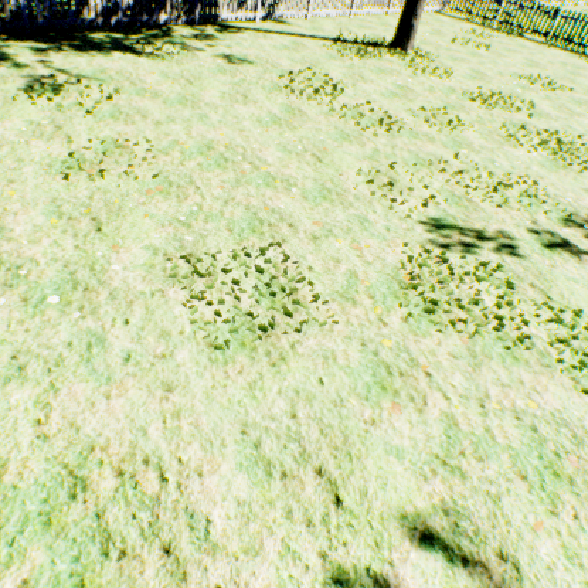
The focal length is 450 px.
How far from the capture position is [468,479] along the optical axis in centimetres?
394

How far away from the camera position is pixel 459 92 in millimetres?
12094

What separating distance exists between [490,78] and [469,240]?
9.73 m

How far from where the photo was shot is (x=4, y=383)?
3723 millimetres

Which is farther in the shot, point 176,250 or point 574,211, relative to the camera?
point 574,211

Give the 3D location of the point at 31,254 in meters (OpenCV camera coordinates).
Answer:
(-2.95, -0.45, 4.86)

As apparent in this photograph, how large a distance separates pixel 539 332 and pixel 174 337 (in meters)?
4.08

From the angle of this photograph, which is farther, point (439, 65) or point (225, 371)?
point (439, 65)

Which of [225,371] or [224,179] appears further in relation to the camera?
[224,179]

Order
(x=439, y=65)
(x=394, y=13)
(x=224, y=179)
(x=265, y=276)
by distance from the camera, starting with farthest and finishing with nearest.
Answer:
(x=394, y=13) > (x=439, y=65) > (x=224, y=179) > (x=265, y=276)

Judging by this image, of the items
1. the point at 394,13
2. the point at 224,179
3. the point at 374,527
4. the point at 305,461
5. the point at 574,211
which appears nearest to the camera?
the point at 374,527

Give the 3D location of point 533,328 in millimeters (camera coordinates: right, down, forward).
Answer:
(2722, 361, 5485)

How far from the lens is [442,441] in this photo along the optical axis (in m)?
4.16

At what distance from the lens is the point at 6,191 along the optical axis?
559 cm

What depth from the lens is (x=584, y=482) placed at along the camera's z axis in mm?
4139

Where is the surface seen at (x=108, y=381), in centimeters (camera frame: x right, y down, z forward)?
(-163, 75, 392)

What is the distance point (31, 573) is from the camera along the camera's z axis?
2.88m

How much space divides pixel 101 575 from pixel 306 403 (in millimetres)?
1974

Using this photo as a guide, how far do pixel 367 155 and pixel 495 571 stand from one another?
258 inches

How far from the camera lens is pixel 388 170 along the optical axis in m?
7.90

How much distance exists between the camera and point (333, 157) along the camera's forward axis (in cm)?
792

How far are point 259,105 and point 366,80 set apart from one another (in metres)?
3.98

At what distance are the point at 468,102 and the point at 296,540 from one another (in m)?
11.4
